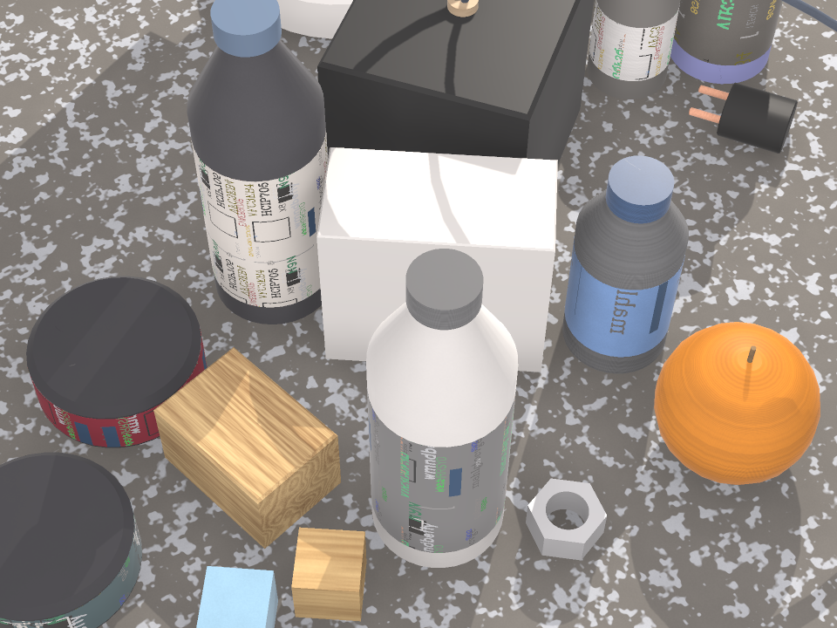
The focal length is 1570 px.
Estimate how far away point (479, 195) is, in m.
0.737
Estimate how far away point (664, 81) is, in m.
0.920
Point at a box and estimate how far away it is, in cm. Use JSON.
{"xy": [425, 215], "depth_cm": 73.0}
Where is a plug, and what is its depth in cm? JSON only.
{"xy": [751, 116], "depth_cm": 87.2}
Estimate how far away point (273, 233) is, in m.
0.756
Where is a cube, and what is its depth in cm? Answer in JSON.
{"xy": [329, 574], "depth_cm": 69.8}
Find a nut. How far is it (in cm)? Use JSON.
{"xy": [571, 501], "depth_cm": 74.5}
